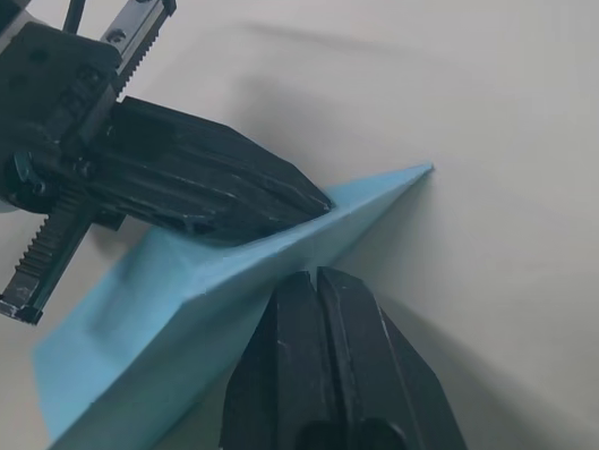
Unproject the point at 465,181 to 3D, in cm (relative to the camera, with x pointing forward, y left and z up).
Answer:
(12.7, -4.7, 1.2)

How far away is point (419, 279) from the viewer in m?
0.118

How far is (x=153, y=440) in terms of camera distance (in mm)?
110

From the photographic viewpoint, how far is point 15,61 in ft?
0.398

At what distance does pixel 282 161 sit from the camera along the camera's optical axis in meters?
0.125

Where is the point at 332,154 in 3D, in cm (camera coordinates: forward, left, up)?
(15.3, -1.1, 2.4)

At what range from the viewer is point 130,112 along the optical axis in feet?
0.438

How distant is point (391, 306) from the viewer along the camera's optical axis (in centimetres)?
11.7

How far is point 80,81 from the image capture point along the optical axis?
0.400ft

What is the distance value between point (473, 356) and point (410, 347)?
46 millimetres

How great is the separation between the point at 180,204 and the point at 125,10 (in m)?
0.085

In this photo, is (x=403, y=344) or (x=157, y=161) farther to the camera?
(x=157, y=161)

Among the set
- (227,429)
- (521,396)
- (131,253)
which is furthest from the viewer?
(131,253)

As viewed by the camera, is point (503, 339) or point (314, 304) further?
point (503, 339)

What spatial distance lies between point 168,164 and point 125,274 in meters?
0.054

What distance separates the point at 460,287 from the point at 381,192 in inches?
1.31

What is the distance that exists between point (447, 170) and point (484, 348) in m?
0.052

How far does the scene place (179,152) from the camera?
12.6 cm

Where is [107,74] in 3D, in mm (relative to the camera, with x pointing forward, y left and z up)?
(125, 55, 43)

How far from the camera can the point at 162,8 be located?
0.163 metres

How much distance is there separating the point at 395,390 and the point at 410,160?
0.297 feet

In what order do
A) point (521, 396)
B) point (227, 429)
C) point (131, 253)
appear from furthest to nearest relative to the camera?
point (131, 253)
point (521, 396)
point (227, 429)

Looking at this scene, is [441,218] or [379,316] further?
[441,218]
